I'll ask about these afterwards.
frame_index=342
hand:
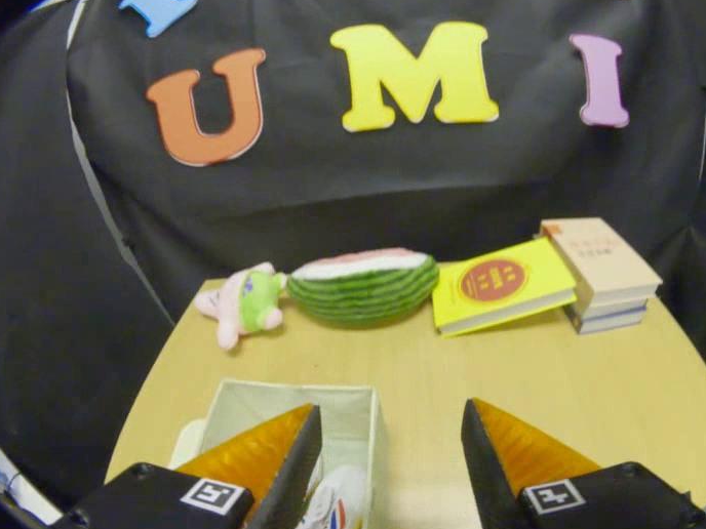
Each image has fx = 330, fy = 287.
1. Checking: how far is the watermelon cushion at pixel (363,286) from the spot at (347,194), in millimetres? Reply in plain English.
Best guess: 295 mm.
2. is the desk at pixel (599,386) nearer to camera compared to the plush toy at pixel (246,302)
yep
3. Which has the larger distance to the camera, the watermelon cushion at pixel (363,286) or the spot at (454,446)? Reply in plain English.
The watermelon cushion at pixel (363,286) is further away.
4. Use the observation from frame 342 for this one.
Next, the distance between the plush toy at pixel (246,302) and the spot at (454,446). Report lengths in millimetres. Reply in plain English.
Close to 431 mm.
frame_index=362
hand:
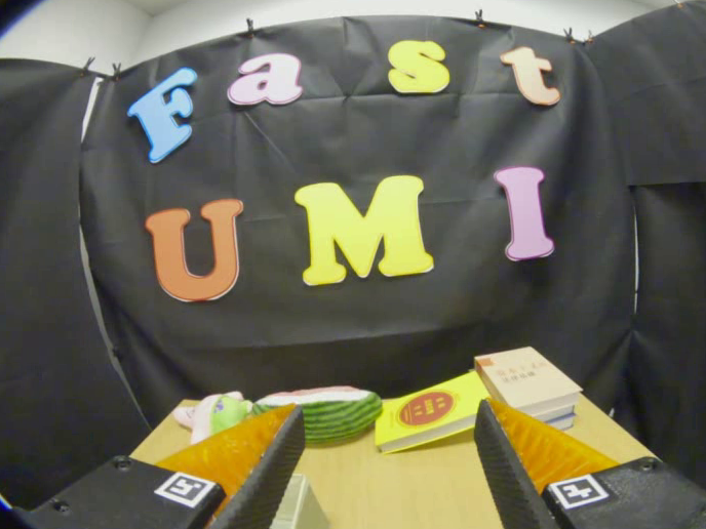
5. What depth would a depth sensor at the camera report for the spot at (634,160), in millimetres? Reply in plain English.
Looks like 726 mm.
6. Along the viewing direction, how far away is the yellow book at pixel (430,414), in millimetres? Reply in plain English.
About 609 mm.
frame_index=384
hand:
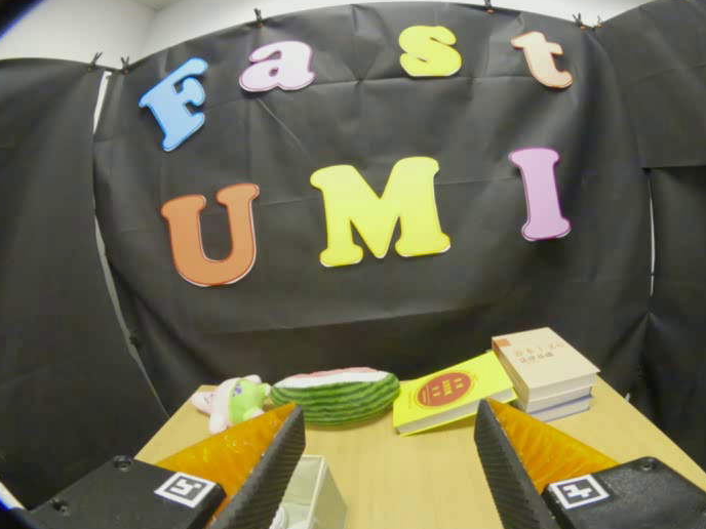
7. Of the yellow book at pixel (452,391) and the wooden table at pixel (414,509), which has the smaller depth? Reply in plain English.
It's the wooden table.
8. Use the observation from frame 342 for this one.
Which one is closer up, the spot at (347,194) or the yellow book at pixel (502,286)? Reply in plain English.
The nearer one is the yellow book at pixel (502,286).
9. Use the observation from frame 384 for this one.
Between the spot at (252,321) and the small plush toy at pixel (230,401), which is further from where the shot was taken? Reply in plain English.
Looks like the spot at (252,321).
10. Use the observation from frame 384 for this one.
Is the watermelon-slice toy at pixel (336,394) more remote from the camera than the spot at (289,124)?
nope
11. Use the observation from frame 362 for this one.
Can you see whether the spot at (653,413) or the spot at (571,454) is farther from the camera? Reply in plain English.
Probably the spot at (653,413).
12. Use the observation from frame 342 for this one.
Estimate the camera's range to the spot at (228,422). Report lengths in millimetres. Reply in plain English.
Its depth is about 281 mm.
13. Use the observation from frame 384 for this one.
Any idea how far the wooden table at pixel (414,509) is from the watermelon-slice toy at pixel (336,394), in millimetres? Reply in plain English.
They're about 328 mm apart.
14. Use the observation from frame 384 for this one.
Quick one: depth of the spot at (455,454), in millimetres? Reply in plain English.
484 mm from the camera.
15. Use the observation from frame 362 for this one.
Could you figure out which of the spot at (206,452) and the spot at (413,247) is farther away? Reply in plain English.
The farther one is the spot at (413,247).
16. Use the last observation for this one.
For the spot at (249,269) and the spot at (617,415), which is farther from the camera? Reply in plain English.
Farther: the spot at (249,269)
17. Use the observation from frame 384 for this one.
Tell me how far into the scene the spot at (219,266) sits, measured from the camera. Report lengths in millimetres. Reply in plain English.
Estimated at 897 mm.
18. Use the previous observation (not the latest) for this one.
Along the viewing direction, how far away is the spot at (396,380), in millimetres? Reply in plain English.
879 mm.
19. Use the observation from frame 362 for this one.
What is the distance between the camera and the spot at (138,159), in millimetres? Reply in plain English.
Roughly 847 mm.
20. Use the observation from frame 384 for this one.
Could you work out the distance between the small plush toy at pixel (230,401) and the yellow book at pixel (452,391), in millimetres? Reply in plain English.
Close to 477 mm.
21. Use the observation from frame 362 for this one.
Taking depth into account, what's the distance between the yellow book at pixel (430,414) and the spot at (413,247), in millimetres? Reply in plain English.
485 mm
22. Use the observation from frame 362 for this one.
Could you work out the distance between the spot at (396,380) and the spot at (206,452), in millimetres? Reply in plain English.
It comes to 862 mm.
